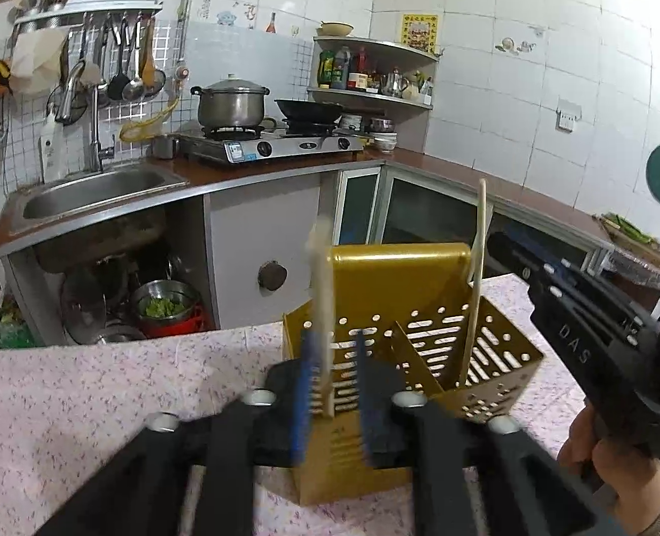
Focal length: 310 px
Relative to the camera, is the spot at (374, 516) nearer than the spot at (287, 16)? Write 1 for yes and 0 for no. 1
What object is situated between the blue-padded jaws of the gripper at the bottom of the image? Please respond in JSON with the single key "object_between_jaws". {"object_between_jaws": "light-coloured upright stick"}
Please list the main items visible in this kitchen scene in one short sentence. A sink, hanging utensils, a gas stove, a lidded pot, a black pan, a gold perforated holder and a patterned tablecloth are visible.
Depth reading at the gold perforated holder at (399, 270)? 183 millimetres
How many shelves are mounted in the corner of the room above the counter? Two shelves.
